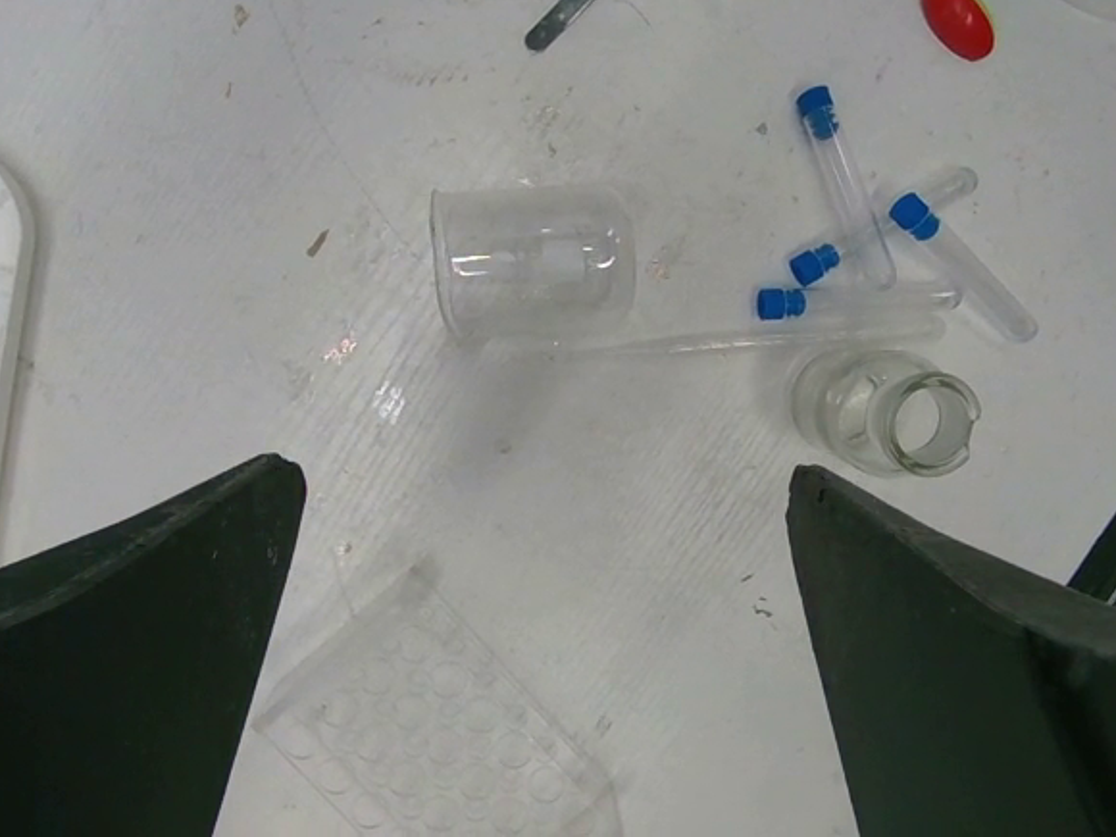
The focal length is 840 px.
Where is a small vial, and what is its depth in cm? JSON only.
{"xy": [864, 251], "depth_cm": 34.2}
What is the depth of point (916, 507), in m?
0.354
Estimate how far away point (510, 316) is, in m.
0.339
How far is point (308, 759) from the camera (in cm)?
34.7
